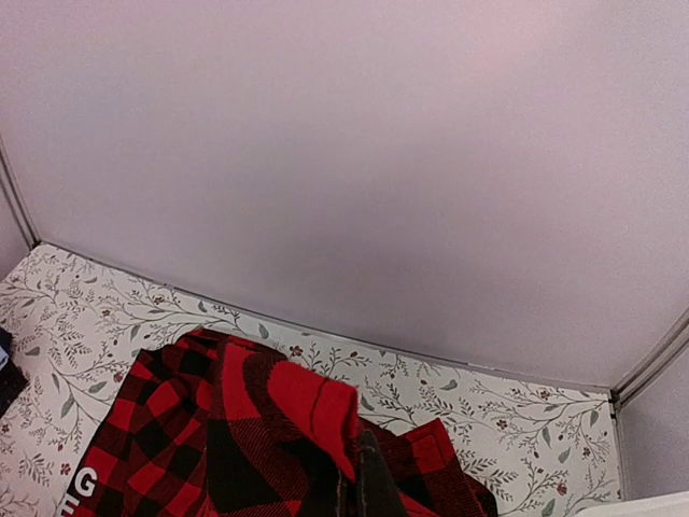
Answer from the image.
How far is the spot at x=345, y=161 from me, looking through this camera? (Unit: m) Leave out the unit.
0.359
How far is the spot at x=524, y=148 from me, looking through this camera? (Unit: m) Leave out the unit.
0.303
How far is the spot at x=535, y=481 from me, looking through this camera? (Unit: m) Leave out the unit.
0.359
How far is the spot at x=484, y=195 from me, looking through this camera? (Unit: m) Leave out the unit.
0.343
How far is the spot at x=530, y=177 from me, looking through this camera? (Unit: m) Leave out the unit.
0.319
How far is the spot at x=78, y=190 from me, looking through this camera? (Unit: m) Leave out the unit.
0.483
